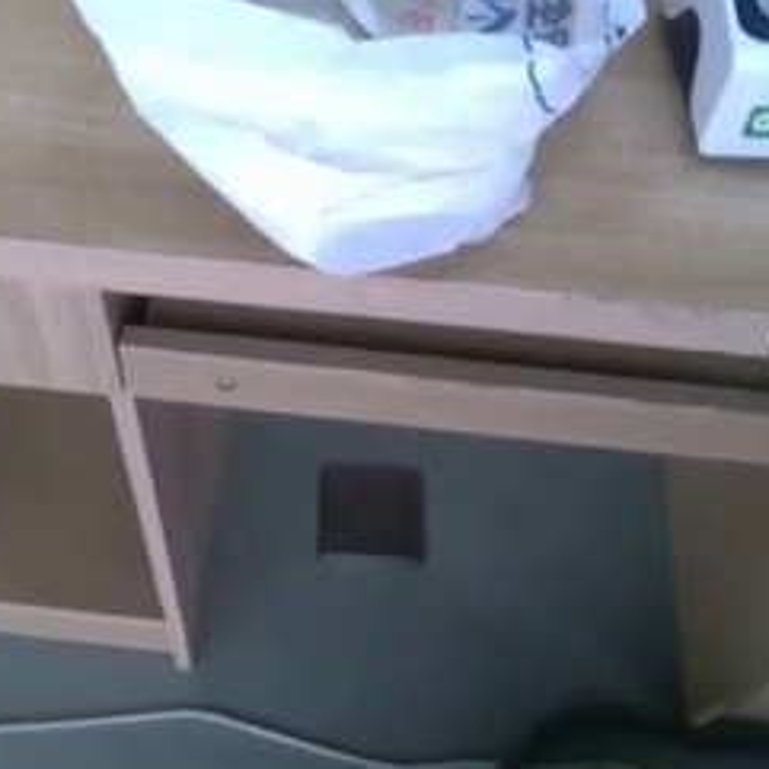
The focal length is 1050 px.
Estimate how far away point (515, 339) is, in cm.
52.3
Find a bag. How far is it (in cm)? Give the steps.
Pixel: (352, 94)
Opposite edges: (94, 31), (630, 31)
Apparent size = 630 - 94 = 536 px
Actual size: about 21.1 cm
Depth = focal length * actual size / apparent size = 1050 * 21.1 / 536 = 41.3 cm
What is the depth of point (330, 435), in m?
1.198
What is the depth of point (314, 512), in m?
1.141
